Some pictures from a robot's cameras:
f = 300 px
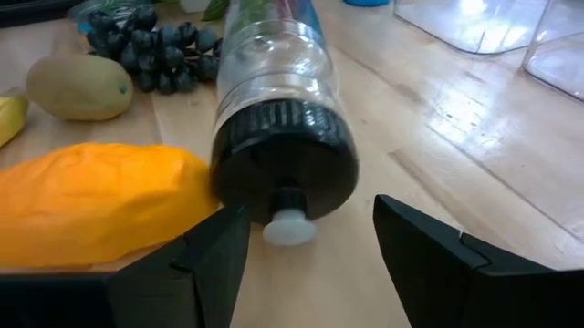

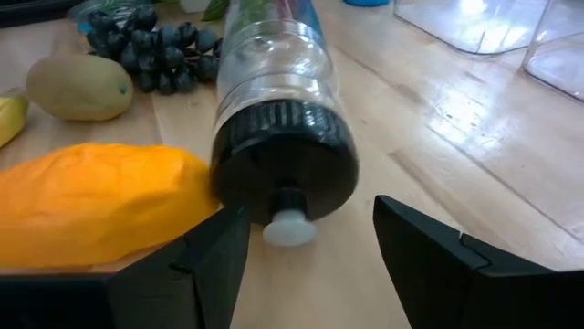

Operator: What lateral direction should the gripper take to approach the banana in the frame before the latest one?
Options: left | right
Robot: left
